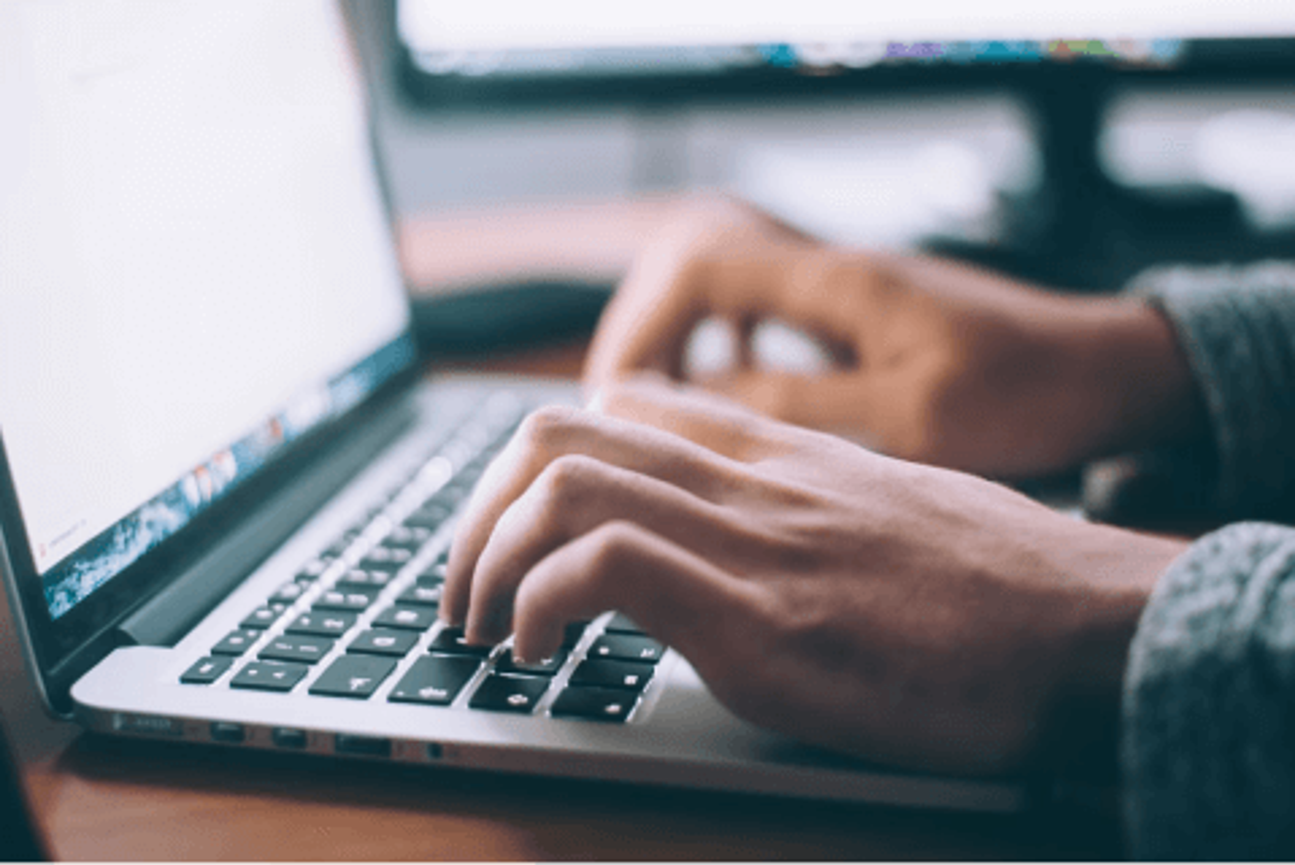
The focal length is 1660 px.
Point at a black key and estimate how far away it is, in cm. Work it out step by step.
Pixel: (436, 679)
Edges: (393, 696), (479, 663)
Span in pixels = sqrt((479 - 393)^2 + (696 - 663)^2) = 92 px
True span: about 2.2 cm
Depth = focal length * true span / span in pixels = 1660 * 2.2 / 92 = 39.7 cm
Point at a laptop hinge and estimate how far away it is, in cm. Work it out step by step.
Pixel: (258, 536)
Edges: (120, 644), (409, 406)
Span in pixels = sqrt((409 - 120)^2 + (644 - 406)^2) = 374 px
True span: about 10.4 cm
Depth = focal length * true span / span in pixels = 1660 * 10.4 / 374 = 46.2 cm
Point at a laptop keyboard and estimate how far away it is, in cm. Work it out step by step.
Pixel: (398, 614)
Edges: (247, 614), (663, 647)
Span in pixels = sqrt((663 - 247)^2 + (647 - 614)^2) = 417 px
True span: about 10.3 cm
Depth = focal length * true span / span in pixels = 1660 * 10.3 / 417 = 41.0 cm
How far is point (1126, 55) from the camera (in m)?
0.688
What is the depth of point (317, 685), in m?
0.392
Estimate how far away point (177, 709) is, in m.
0.387
